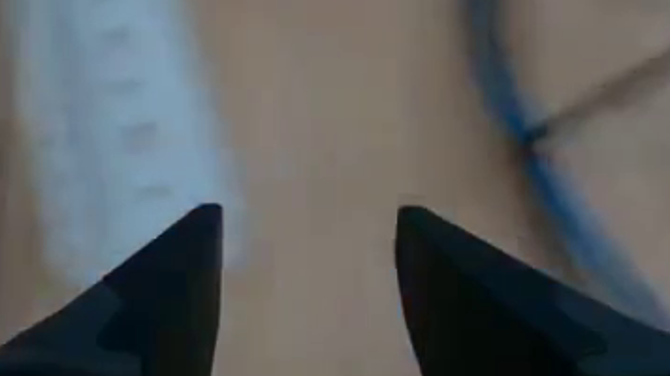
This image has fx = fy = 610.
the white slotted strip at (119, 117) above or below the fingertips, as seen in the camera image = above
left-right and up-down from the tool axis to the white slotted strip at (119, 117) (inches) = 2.6 to the left; 1.2 down
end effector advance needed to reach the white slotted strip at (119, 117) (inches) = 5.7
